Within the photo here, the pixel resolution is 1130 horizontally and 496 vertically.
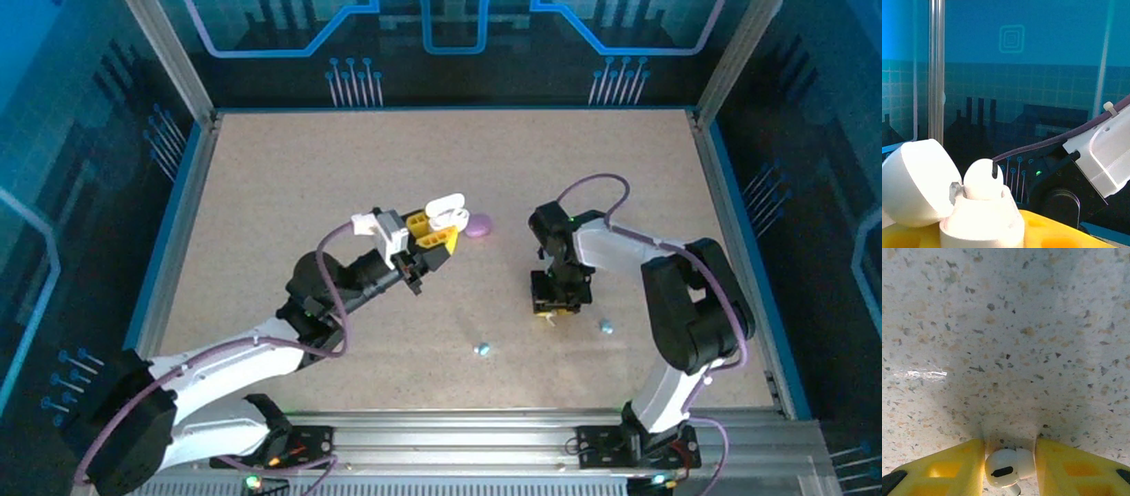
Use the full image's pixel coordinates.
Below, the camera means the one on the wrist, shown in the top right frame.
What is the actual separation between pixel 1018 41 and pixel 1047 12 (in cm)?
10.2

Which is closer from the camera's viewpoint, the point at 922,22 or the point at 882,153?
the point at 882,153

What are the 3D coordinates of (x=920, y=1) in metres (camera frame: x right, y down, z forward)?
(-0.258, -0.370, 0.759)

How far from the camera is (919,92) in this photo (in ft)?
2.633

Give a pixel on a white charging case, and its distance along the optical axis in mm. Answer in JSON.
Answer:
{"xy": [982, 246], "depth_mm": 54}

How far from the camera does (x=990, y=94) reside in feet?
2.562

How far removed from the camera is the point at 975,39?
77.4cm

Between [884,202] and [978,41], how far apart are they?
2.493ft

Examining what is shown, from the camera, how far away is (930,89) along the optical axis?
0.838 m

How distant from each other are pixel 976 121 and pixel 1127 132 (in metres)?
0.607

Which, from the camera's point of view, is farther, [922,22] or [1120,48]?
[922,22]

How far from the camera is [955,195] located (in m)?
0.069

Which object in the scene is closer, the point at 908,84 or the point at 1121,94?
the point at 1121,94

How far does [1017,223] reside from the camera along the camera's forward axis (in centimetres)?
6.2

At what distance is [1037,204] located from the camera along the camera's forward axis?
0.248 m

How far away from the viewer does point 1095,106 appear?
26.19 inches

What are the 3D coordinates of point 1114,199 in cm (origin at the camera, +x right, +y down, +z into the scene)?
(27.1, 19.0, 67.1)

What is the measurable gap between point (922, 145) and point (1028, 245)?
39 millimetres
